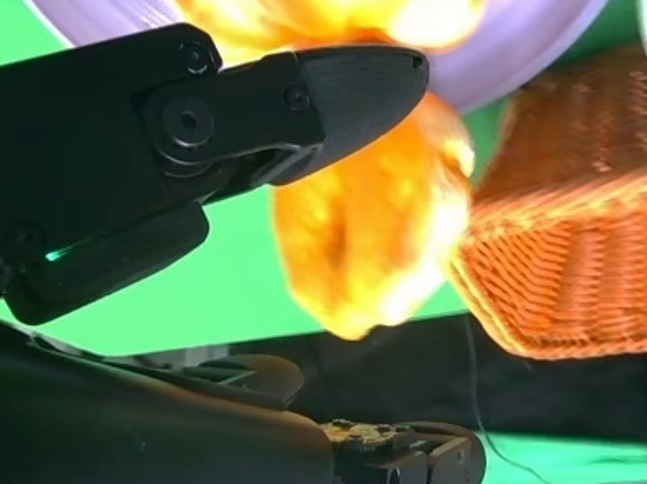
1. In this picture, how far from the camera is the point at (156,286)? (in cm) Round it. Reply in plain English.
Seen from the camera, the point at (156,286) lies at a depth of 50 centimetres.
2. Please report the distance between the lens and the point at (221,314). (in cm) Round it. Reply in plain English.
The point at (221,314) lies at roughly 56 centimetres from the camera.
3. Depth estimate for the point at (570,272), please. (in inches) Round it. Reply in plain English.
The point at (570,272) is at a depth of 15 inches.
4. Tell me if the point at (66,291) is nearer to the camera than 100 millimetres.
yes
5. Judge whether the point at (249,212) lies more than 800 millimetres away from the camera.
no
